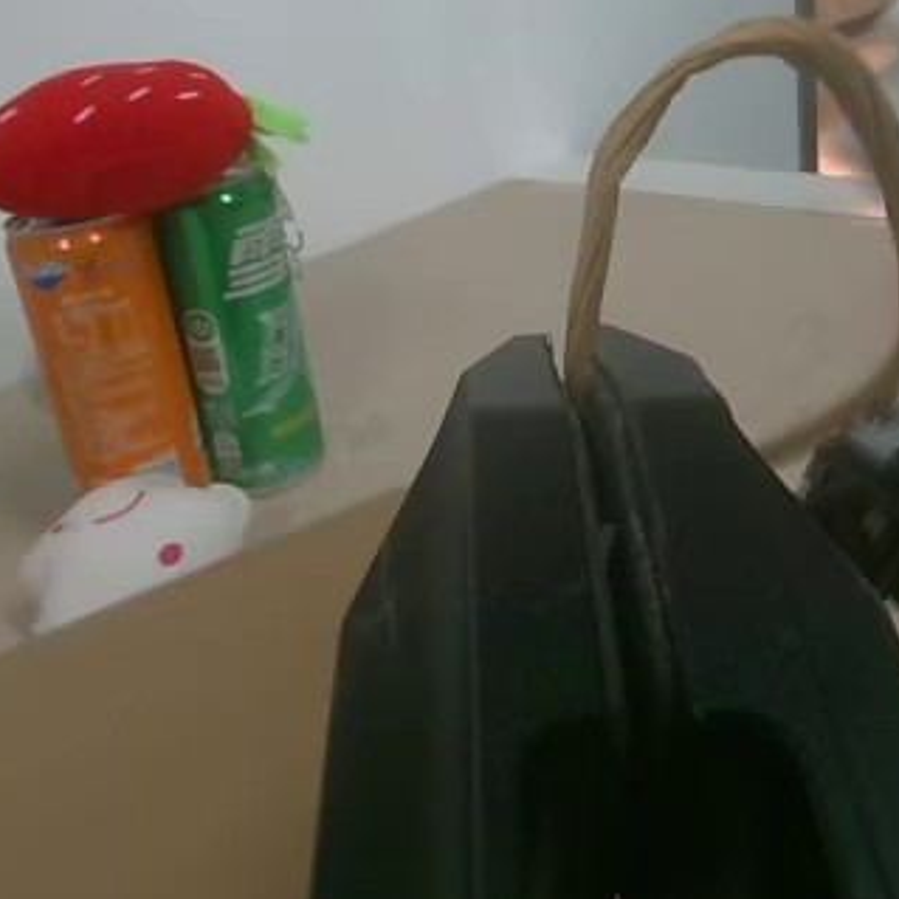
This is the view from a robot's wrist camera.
- To grasp the green can at x=226, y=252, what opening width is needed? Don't use digits.
- two inches
- Is the small white plush toy at x=133, y=534 nearer the camera than the green can at x=226, y=252, or is it the reverse?
- the small white plush toy
- Distance of the red plush cap at x=102, y=139 from the lens? Don't use digits.
- seventeen inches
- Find the distance between the orange can at x=88, y=277 and the camera. Don't use digits.
- eighteen inches
- How long is it, the green can at x=226, y=252? Don't use digits.
- five inches
